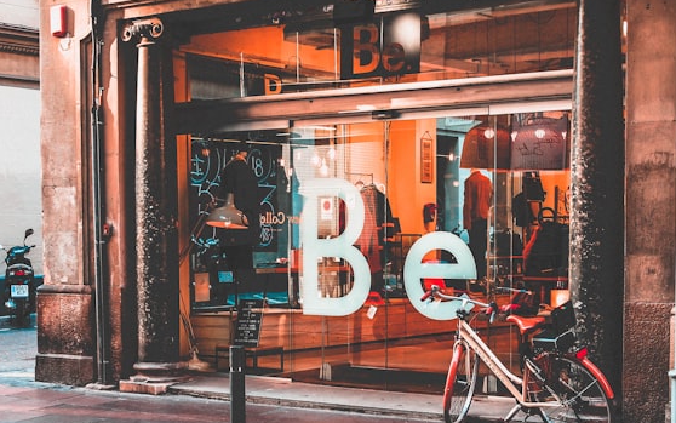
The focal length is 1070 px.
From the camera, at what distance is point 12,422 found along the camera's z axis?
9945 millimetres

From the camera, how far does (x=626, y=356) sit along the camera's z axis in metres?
8.69

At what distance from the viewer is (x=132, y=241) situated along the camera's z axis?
482 inches

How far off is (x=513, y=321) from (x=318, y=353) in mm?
3300

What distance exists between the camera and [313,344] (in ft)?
38.9

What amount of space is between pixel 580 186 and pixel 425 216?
2242mm

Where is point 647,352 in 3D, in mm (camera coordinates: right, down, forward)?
(2539, 1151, 8592)

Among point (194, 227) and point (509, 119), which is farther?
point (194, 227)

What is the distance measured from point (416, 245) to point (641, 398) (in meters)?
3.20

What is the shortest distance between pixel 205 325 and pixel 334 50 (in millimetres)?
3678

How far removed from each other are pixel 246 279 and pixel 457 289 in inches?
114

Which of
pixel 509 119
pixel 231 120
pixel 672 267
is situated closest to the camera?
pixel 672 267

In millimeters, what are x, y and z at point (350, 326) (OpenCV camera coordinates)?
(140, 1257, 11588)

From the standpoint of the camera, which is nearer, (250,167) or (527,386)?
(527,386)

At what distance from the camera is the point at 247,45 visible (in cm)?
1229

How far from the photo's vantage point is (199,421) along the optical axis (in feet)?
32.6

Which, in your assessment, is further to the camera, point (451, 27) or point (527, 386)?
point (451, 27)

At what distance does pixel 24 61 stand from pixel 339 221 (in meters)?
11.5

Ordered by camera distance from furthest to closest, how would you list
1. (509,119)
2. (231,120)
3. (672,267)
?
(231,120), (509,119), (672,267)

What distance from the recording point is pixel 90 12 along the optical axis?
12320 mm

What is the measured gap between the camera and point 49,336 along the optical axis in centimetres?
1250

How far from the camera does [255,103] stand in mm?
12253

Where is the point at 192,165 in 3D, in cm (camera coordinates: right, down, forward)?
(-173, -54, 1280)
